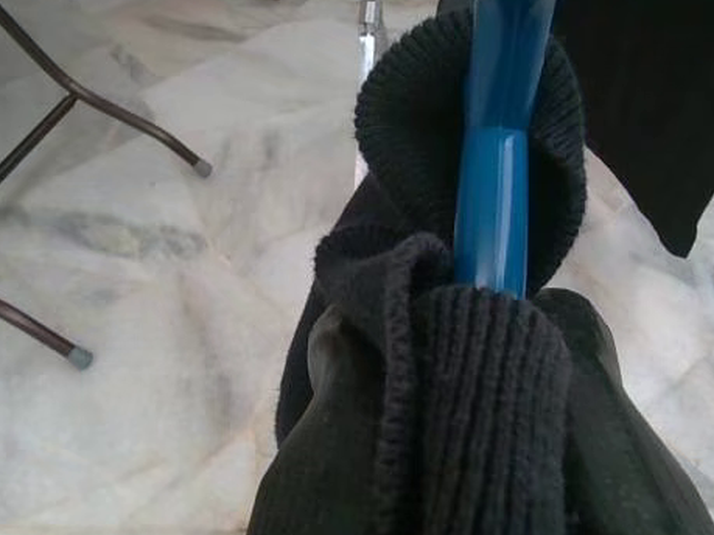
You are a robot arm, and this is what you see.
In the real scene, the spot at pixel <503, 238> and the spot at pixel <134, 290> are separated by 37.4 inches, point to point.
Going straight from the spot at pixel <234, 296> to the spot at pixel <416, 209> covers 34.3 inches.
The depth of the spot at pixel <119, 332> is 36.0 inches.
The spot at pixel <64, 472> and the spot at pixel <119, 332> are 8.1 inches apart.
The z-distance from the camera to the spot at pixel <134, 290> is 37.7 inches.
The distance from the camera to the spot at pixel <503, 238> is 3.0 inches.
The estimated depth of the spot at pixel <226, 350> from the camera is 34.9 inches.
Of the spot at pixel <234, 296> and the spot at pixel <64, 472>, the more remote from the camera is the spot at pixel <234, 296>.
